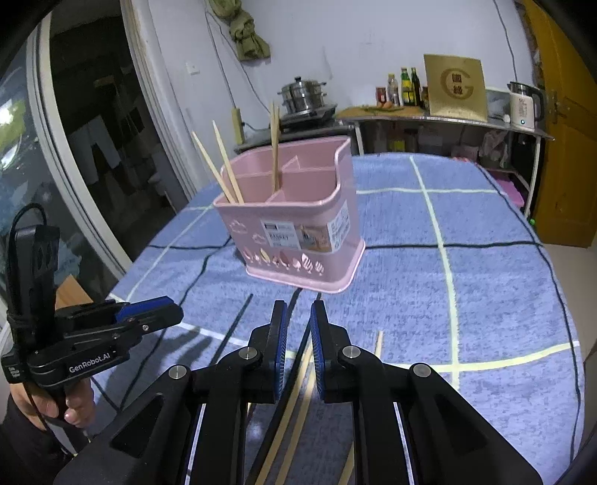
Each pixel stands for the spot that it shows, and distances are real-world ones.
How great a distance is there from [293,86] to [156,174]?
1.969 m

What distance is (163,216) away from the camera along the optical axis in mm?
2549

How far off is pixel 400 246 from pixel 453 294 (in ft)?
0.313

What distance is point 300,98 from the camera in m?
1.093

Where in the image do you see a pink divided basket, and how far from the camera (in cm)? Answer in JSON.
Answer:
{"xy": [299, 224], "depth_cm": 20.5}

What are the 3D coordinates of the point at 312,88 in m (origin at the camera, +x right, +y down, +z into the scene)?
(0.089, -0.918, 1.065)

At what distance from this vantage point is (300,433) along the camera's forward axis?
0.139 meters

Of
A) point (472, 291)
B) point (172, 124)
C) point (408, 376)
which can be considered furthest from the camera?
point (172, 124)

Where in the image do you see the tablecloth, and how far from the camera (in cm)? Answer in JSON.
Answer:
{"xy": [485, 261], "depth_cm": 20.3}

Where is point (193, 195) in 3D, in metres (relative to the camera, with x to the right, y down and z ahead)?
(-0.616, -0.330, 1.246)

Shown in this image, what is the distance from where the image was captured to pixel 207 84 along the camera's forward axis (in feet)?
3.265

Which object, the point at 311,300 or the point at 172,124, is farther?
the point at 172,124

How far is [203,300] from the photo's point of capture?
28.5cm

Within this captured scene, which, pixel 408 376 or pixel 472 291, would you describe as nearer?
pixel 408 376

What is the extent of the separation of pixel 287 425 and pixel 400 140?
1472 mm

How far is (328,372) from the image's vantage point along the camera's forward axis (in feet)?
0.234

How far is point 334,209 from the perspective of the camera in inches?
7.64

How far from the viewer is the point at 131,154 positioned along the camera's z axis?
237.0cm

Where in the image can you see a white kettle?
[522, 106]

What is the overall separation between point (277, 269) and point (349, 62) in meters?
1.501
